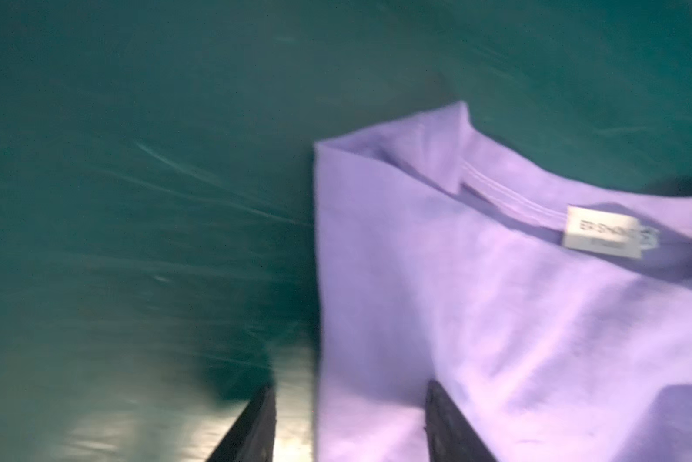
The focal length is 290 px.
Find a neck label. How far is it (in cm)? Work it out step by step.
Position in the image: (602, 234)
Edges: (601, 253), (607, 212)
Apparent size = √((607 - 601)² + (253 - 212)²) = 41 px
Physical size ≈ 1.6 cm
Depth = focal length × physical size / apparent size = 290 × 1.6 / 41 = 11.3 cm
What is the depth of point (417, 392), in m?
0.103
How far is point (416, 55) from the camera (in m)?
0.101
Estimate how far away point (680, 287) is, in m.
0.123
